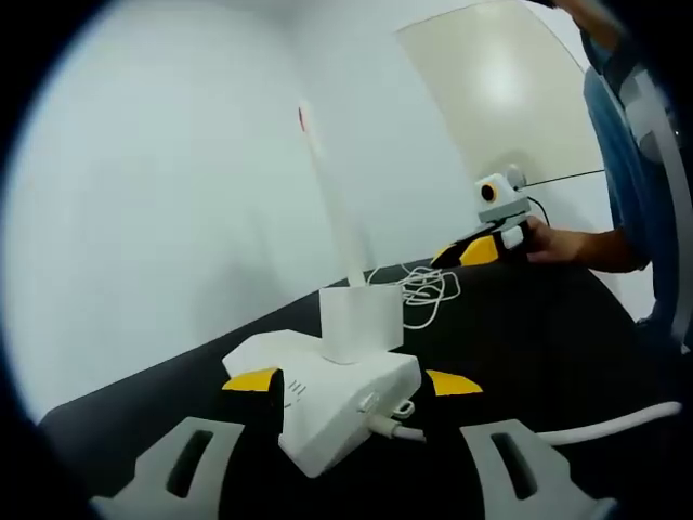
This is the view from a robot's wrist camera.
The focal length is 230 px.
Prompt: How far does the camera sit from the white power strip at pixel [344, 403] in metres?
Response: Approximately 0.098 m

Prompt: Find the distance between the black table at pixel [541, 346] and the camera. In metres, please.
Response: Approximately 0.117 m

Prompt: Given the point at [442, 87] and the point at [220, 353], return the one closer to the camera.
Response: The point at [220, 353]

